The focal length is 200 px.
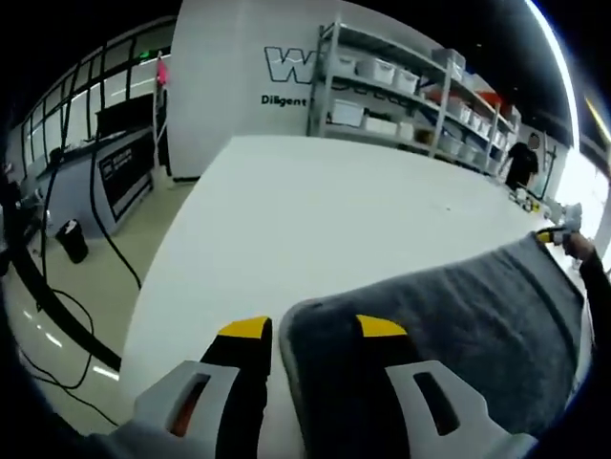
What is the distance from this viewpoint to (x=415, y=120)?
7.918 ft

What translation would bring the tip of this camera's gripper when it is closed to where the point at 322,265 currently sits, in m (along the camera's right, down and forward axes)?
(0.014, -0.017, 0.061)

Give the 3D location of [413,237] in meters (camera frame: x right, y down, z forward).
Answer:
(0.138, 0.012, 0.243)

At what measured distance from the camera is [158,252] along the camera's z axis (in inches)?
6.47

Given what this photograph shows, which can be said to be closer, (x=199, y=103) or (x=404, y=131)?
(x=199, y=103)

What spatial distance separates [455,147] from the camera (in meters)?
2.256

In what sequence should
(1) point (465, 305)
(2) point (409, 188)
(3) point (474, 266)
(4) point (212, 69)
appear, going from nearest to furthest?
1. (1) point (465, 305)
2. (3) point (474, 266)
3. (2) point (409, 188)
4. (4) point (212, 69)

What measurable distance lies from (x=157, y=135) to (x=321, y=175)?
2.168 m

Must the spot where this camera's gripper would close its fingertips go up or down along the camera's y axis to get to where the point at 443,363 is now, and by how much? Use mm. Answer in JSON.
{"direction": "down", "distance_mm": 51}

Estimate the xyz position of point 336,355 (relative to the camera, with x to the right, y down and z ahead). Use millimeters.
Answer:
(17, 80, 110)

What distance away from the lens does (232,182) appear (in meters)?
0.318

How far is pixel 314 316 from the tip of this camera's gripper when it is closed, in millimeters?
15

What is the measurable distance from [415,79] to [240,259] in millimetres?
2415

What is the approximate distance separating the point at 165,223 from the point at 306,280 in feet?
5.658

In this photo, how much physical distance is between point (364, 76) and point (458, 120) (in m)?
1.490

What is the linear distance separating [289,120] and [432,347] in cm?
246.7

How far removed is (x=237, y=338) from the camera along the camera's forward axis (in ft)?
0.277

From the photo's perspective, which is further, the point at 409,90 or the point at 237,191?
the point at 409,90

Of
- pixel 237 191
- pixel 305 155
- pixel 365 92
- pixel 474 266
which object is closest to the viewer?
pixel 474 266

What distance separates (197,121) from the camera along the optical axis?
5.922ft

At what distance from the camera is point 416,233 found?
25.2cm

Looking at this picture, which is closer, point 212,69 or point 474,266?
point 474,266

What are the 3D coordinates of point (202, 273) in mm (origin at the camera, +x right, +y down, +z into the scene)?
(-92, 39, 156)

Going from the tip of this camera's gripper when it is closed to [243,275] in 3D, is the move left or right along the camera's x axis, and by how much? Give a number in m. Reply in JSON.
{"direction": "left", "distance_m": 0.053}

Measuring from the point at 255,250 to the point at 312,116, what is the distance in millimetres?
2378

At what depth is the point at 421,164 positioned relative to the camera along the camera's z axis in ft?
2.271

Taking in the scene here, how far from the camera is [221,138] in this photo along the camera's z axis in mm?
2024
